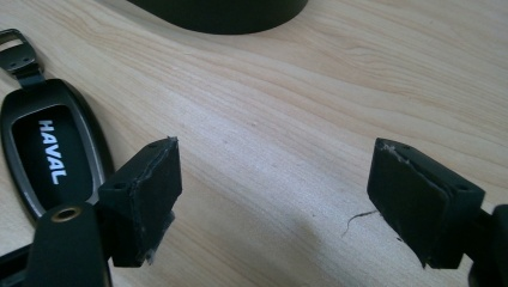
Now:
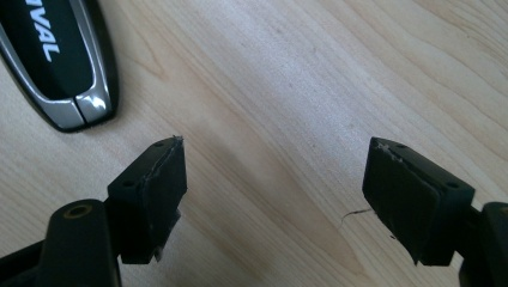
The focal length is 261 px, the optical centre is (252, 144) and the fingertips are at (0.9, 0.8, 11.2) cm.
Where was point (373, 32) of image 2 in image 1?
[331, 110]
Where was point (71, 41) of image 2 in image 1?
[76, 163]
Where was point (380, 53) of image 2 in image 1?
[344, 123]
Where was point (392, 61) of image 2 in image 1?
[357, 128]
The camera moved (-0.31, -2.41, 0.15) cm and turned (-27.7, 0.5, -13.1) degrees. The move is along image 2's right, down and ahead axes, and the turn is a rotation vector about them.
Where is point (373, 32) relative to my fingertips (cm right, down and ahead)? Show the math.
Match in image 1: (331, 110)
Lens distortion: small
With the camera's turn undone = (331, 110) rotated by (27.7, -0.5, 13.1) degrees = (366, -13)
Disparity in y = -13 − 32 = -45 px
Pixels from centre = -13 − 144 = -157 px
Depth = (focal length × move down − pixels from centre × move ahead) / disparity = (261 × (-2.41) − (-157) × 0.15) / (-45) = (-629.01 − (-23.55)) / (-45) = -605.46 / (-45) = 13.5 cm
Right of the camera = (x − centre x) × depth / focal length = (373 − 252) × 13.5 / 261 = 6.3 cm
Down from the camera = (y − centre y) × depth / focal length = (32 − 144) × 13.5 / 261 = -5.8 cm
From the fingertips = (right, down, depth) − fingertips = (6.3, -5.8, 13.5) − (0.9, 0.8, 11.2) = (5.4, -6.6, 2.3) cm
Between the fingers? no
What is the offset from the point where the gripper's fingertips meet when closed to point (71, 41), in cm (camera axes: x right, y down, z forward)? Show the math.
Match in image 1: (76, 163)
Lens distortion: small
With the camera's turn undone = (76, 163) rotated by (27.7, -0.5, 13.1) degrees = (65, -18)
Disparity in y = -18 − 41 = -59 px
Pixels from centre = -18 − 144 = -162 px
Depth = (focal length × move down − pixels from centre × move ahead) / disparity = (261 × (-2.41) − (-162) × 0.15) / (-59) = (-629.01 − (-24.3)) / (-59) = -604.71 / (-59) = 10.2 cm
Right of the camera ≈ -7.2 cm
Down from the camera ≈ -4.1 cm
From the fingertips = (right, down, depth) − fingertips = (-7.2, -4.1, 10.2) − (0.9, 0.8, 11.2) = (-8.1, -4.9, -1.0) cm
Between the fingers? no
